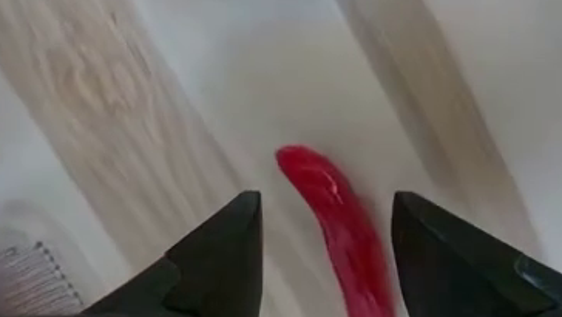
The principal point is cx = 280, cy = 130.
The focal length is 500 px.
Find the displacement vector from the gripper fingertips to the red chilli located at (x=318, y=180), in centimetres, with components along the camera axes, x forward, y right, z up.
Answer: (0.8, -0.1, 0.8)
